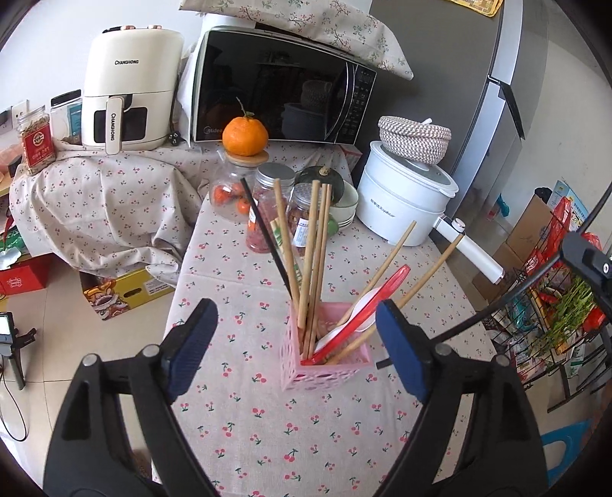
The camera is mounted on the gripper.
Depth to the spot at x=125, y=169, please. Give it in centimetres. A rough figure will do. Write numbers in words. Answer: thirty-nine centimetres
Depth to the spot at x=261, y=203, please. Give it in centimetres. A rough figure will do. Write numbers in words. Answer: thirty-four centimetres
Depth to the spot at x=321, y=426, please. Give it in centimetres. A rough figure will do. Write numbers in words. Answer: twenty-one centimetres
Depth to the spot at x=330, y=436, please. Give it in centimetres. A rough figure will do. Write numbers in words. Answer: twenty centimetres
